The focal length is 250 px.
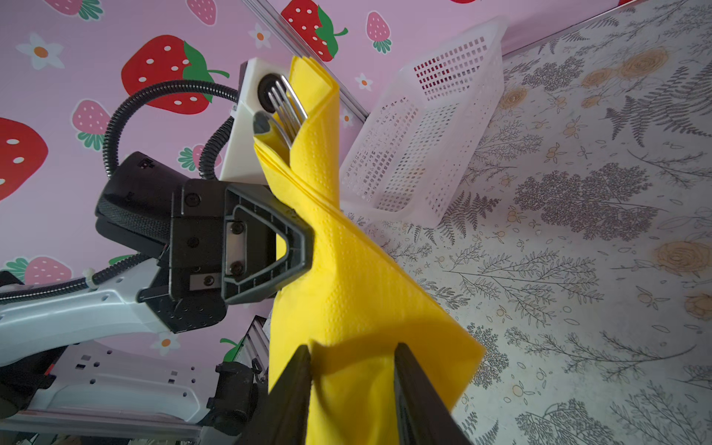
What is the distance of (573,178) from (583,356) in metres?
0.188

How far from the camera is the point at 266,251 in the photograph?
14.6 centimetres

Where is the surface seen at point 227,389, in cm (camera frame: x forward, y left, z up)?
(40.9, 20.4, -26.5)

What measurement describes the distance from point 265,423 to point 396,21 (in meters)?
0.710

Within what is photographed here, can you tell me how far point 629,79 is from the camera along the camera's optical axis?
0.309 metres

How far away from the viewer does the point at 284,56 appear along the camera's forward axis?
75.0 centimetres

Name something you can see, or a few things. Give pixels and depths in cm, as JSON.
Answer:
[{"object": "fork", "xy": [289, 102], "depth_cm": 12.7}]

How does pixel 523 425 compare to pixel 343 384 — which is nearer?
pixel 343 384

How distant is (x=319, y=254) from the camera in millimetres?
97

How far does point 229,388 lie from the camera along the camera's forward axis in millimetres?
412

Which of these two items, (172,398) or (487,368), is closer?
(487,368)

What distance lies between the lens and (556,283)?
0.267m

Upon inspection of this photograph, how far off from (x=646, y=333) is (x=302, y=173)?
1.004ft

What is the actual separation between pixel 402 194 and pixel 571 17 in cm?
39.4

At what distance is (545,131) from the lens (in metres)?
0.358

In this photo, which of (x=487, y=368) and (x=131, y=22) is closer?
(x=487, y=368)

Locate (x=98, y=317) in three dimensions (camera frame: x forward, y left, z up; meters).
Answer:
(0.239, 0.244, -0.091)

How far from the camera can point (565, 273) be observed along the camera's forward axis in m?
0.265
